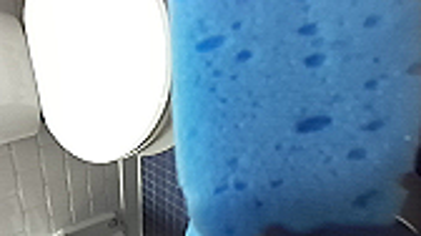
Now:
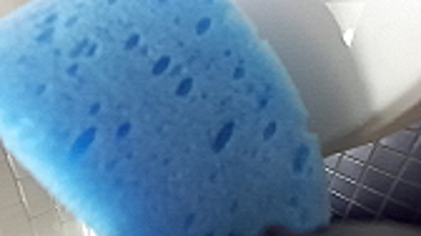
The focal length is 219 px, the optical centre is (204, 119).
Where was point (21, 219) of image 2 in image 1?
out of view
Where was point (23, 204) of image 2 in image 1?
out of view
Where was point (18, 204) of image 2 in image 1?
out of view
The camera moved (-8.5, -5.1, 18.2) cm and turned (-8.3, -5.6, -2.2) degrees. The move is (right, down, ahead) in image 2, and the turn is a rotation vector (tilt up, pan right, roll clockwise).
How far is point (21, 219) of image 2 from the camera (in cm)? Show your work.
Same point in image 1: out of view, so can't triangulate
Estimated depth ≈ 70.4 cm
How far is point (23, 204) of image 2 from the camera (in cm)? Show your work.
Same point in image 1: out of view, so can't triangulate
Estimated depth ≈ 69.8 cm
